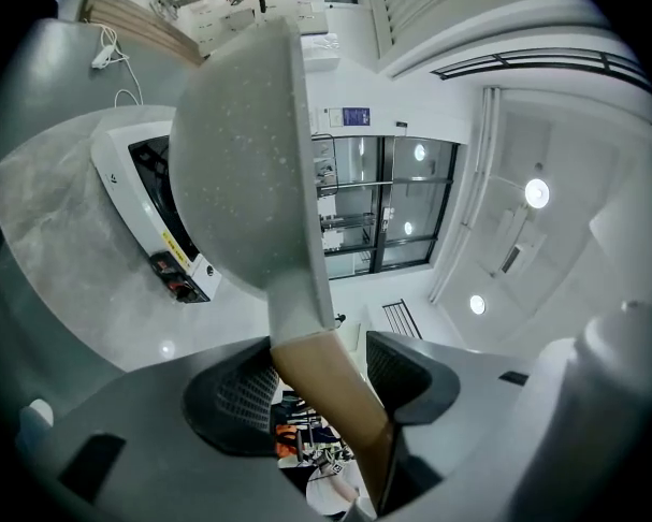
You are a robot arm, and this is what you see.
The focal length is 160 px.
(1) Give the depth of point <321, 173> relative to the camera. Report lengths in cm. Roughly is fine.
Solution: The depth is 220 centimetres.
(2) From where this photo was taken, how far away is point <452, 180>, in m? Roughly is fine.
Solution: 2.75 metres or so.
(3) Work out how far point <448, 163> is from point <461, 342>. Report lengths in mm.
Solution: Straight line: 4551 millimetres.
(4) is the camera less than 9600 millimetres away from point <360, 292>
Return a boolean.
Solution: true
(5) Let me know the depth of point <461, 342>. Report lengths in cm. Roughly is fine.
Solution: Somewhere near 350 centimetres.
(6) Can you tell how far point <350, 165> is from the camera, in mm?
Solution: Close to 2515 millimetres.
